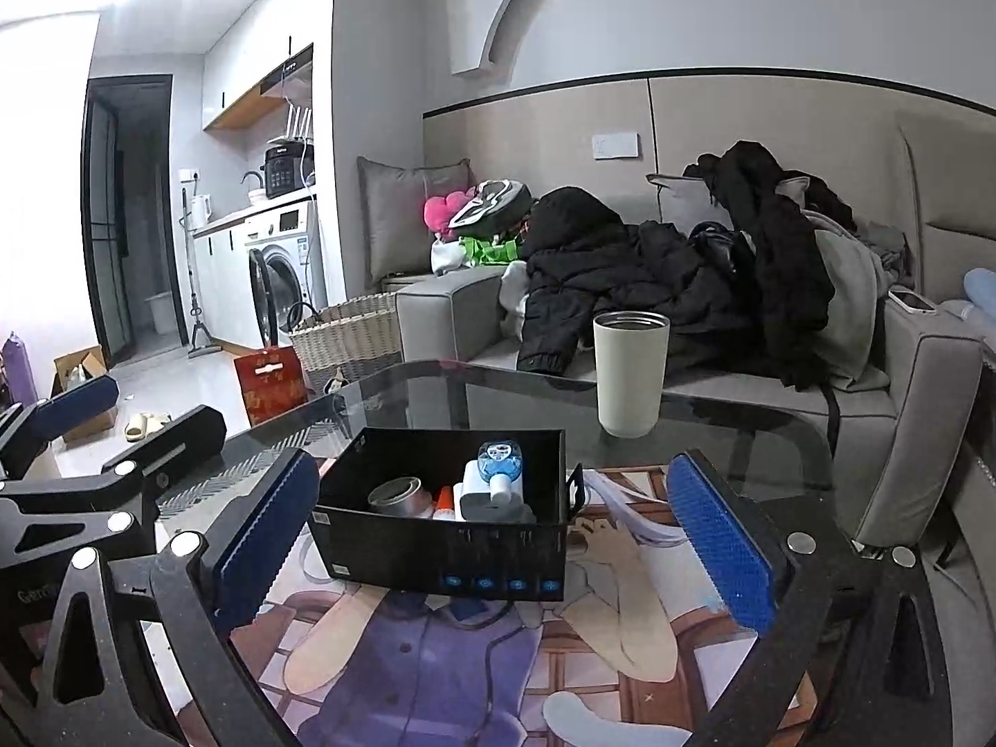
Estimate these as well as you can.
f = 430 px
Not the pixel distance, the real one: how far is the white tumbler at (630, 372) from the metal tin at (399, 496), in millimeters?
Roughly 256 mm.
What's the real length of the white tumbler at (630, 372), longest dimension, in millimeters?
About 145 mm.
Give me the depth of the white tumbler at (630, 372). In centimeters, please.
It's 42.2 cm away.
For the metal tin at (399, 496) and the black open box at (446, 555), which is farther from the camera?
Looks like the metal tin.
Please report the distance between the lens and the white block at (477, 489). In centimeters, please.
Its depth is about 26.6 cm.
